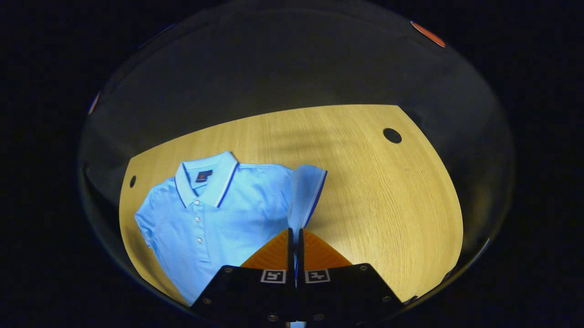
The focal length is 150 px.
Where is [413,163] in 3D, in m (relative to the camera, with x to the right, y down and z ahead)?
(0.277, -0.011, 0.250)

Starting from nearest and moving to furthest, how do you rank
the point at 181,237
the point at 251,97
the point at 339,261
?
the point at 339,261 → the point at 181,237 → the point at 251,97

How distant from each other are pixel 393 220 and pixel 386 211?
0.95 inches

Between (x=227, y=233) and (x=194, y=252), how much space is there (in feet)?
0.313

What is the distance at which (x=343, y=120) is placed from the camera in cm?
33.2

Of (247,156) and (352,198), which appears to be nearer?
(352,198)

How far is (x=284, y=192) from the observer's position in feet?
0.811

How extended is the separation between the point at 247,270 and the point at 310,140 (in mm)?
284

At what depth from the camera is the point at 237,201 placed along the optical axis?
236 mm

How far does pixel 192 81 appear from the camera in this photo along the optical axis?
0.205m

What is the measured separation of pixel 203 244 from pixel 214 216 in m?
0.069

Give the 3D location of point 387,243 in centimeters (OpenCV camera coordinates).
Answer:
(16.1, 14.6, 17.7)

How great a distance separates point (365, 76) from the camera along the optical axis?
260 mm

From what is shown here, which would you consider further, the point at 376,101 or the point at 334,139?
the point at 376,101

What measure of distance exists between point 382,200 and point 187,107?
495 millimetres

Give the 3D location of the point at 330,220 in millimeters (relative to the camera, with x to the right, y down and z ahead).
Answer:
(59, 96, 214)

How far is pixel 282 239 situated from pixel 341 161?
0.205 m

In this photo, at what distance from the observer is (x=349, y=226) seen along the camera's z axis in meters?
0.205

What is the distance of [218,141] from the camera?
329 millimetres

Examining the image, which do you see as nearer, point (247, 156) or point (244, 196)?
point (244, 196)

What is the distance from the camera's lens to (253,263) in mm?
77

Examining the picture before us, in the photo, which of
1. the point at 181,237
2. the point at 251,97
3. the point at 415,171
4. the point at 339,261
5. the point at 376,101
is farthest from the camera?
the point at 376,101

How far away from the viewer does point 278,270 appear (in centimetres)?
6.7
